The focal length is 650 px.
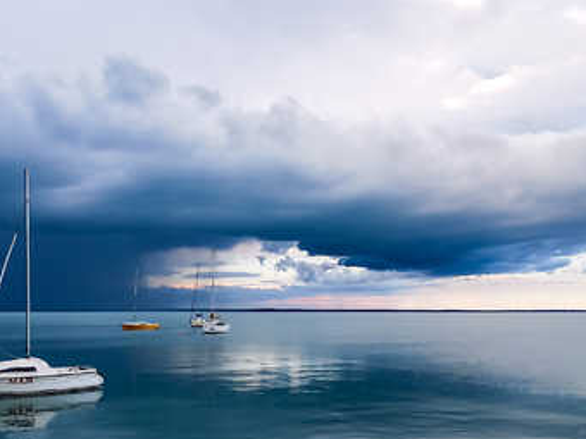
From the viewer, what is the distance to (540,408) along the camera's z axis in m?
46.5

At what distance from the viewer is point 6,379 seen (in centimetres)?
3923

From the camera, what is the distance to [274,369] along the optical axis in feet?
241

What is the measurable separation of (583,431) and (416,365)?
40.4m

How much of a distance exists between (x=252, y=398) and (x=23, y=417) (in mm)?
17486

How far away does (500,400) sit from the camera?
5064cm

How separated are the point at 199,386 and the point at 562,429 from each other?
30.0m

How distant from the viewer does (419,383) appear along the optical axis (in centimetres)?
6106

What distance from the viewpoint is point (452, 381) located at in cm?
6251

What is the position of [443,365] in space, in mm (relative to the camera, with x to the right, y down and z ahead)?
(17734, 17993, 78402)

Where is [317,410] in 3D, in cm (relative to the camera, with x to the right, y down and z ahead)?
(154, 1325, 4362)

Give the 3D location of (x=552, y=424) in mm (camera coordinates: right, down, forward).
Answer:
(15673, 12774, 40372)

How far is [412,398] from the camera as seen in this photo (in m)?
50.9

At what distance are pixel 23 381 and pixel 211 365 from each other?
38374 millimetres

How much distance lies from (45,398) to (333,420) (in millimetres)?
21627

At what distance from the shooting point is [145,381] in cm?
6020

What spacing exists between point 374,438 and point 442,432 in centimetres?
469

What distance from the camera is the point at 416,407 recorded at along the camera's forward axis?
4642cm
